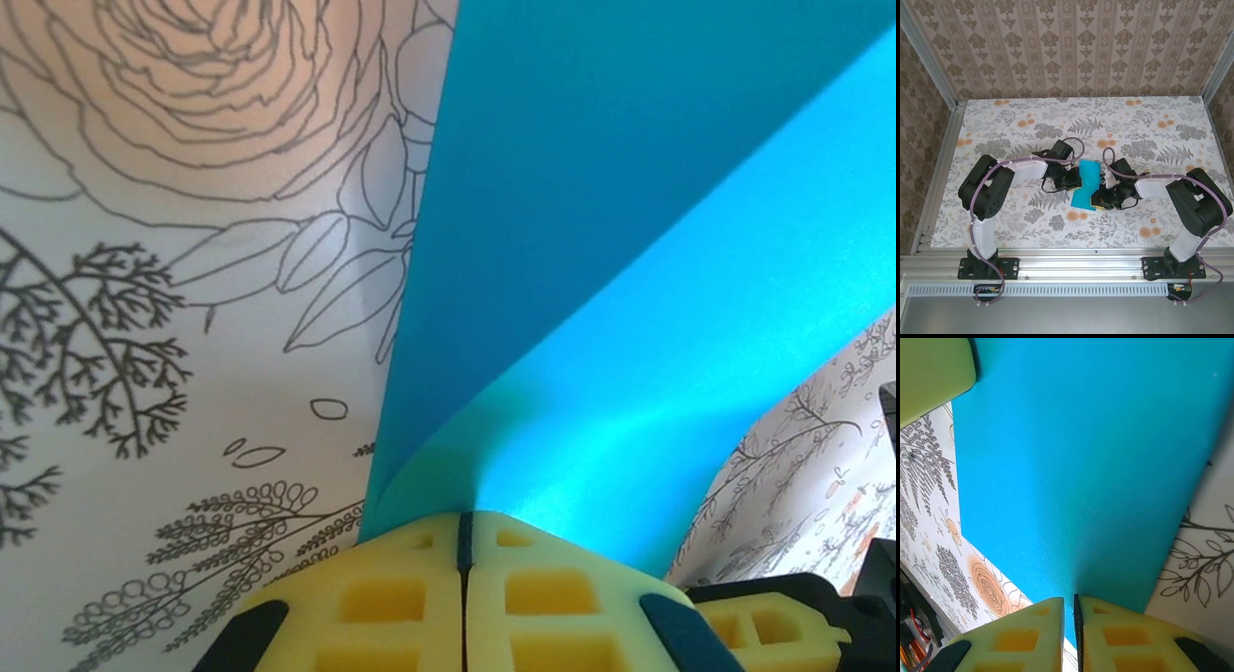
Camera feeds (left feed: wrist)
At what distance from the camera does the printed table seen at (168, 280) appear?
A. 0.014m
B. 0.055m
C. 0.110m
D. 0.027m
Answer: B
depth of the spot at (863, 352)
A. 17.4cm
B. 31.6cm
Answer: A
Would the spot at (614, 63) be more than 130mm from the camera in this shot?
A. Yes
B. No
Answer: B
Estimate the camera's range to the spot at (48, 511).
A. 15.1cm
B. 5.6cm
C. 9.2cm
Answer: B
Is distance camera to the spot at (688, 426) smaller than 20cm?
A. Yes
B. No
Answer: A
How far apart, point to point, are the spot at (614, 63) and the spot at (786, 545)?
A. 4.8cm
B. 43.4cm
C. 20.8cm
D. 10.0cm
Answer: C
